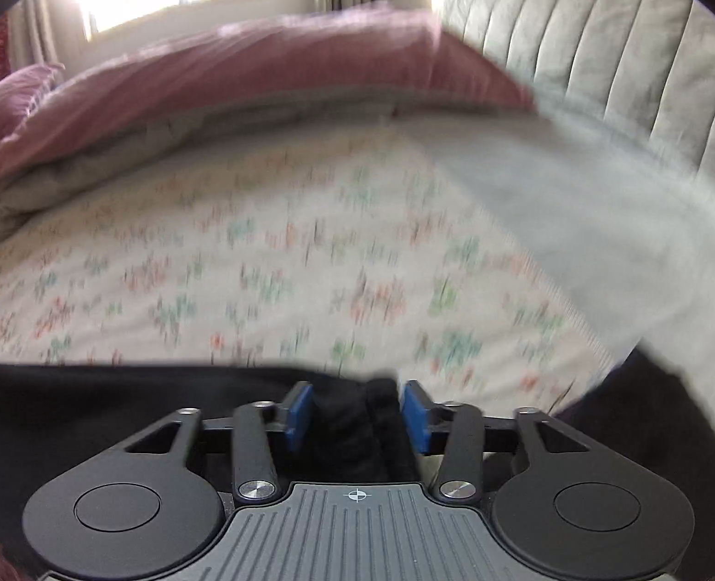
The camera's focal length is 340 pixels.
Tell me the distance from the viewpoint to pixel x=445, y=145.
Its depth is about 44.2 cm.
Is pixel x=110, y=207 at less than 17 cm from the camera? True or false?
False.
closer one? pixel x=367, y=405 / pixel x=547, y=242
Pixel x=367, y=405, by the look of it.
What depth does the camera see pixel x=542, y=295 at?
That's 24.0 cm.
